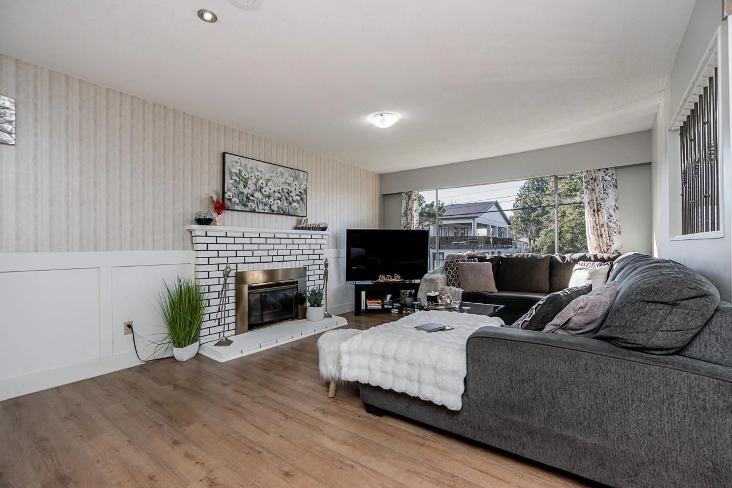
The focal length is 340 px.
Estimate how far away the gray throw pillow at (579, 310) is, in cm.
165.7
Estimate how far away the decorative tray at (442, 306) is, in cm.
324.4
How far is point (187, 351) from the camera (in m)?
3.17
